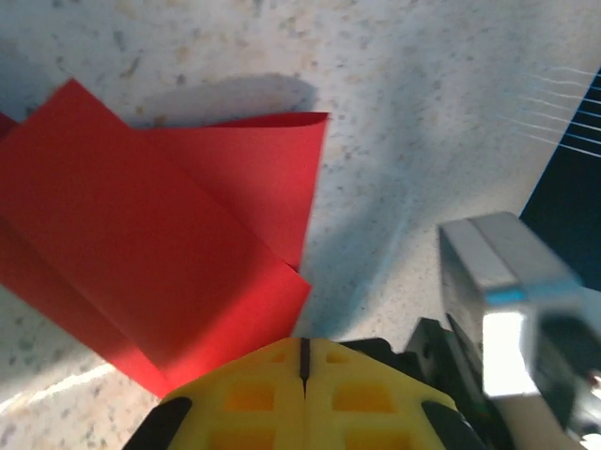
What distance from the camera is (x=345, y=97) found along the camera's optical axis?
4.23 inches

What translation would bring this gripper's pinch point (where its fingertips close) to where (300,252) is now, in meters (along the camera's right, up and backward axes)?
(-0.001, 0.025, -0.027)

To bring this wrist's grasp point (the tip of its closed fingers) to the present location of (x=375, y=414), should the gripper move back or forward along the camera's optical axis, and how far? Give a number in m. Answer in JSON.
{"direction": "back", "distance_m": 0.035}

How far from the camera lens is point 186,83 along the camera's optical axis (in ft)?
0.228

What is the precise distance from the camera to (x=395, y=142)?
14.5cm

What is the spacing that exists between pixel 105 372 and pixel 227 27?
0.082m

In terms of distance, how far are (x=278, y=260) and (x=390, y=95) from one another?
6.9cm

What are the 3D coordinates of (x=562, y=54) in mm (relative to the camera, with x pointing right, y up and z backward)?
(208, 135, -288)

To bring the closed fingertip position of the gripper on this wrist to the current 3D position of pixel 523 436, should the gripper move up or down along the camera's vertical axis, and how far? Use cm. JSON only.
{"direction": "down", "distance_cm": 3.1}

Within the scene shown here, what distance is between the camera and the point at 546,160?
502 millimetres

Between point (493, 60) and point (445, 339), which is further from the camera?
point (493, 60)

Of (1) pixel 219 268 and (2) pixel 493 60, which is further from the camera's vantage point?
(2) pixel 493 60

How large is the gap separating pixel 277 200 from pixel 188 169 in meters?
0.029

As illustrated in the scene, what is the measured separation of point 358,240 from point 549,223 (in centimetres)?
57.9

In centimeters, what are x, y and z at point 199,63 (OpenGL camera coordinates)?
(-1.9, 3.1, -7.0)

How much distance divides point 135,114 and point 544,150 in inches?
20.22

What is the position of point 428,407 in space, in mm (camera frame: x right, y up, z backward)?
(21, -30, -59)

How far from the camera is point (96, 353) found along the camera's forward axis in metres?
0.082

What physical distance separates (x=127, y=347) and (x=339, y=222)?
0.083 meters

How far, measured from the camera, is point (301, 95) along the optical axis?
0.094 m

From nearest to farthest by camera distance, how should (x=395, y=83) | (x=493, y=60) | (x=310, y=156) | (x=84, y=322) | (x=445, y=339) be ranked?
1. (x=84, y=322)
2. (x=310, y=156)
3. (x=395, y=83)
4. (x=445, y=339)
5. (x=493, y=60)

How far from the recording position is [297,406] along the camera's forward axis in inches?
2.37

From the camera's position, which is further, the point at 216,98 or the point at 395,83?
the point at 395,83

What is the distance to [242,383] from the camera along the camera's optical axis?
0.226 ft

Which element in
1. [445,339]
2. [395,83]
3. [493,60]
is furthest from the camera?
[493,60]

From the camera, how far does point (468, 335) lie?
11.2 centimetres

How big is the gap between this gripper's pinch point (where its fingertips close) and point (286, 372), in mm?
23
